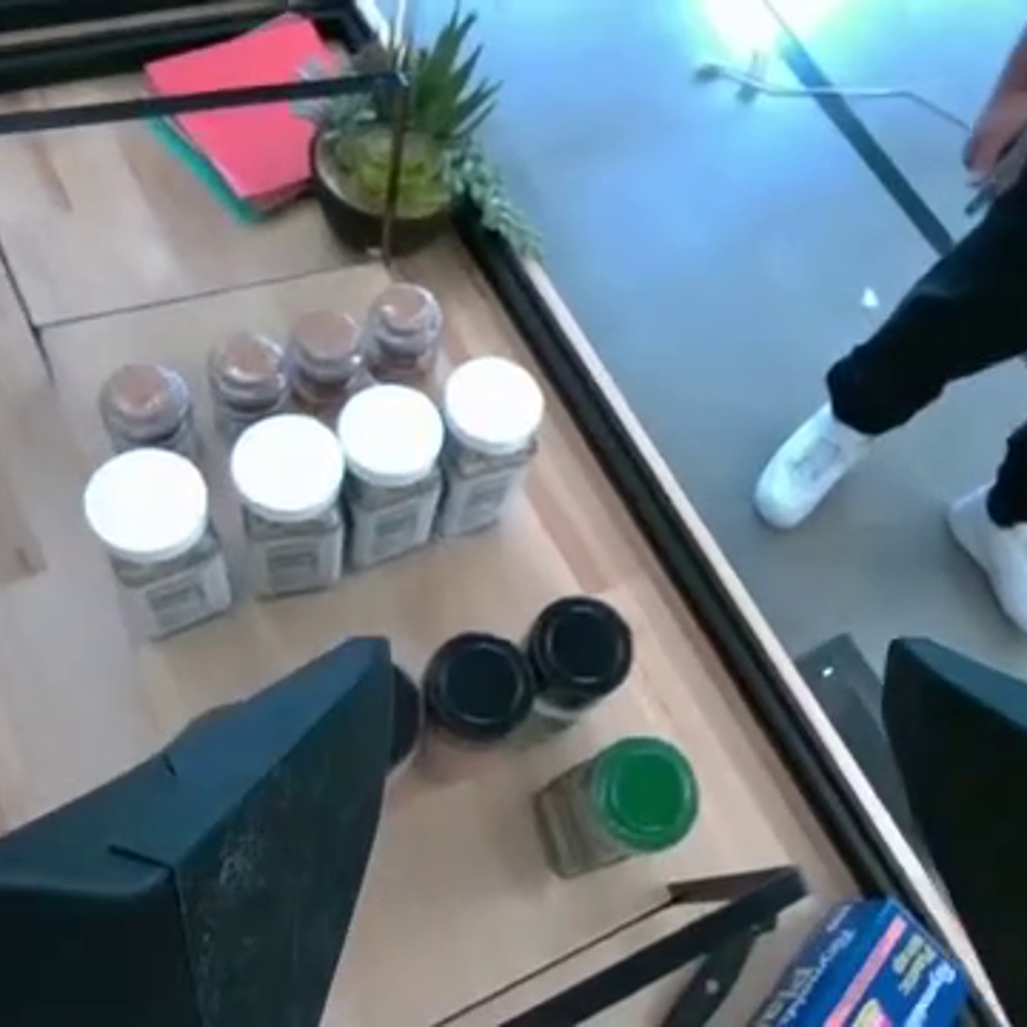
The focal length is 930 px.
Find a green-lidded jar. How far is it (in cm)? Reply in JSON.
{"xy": [617, 808], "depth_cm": 35.6}
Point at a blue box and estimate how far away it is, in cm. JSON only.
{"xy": [871, 974], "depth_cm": 44.6}
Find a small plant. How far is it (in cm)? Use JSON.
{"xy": [446, 172], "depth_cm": 58.7}
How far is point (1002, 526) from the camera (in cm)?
155.5
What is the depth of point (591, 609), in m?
0.39
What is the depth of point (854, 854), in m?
0.52
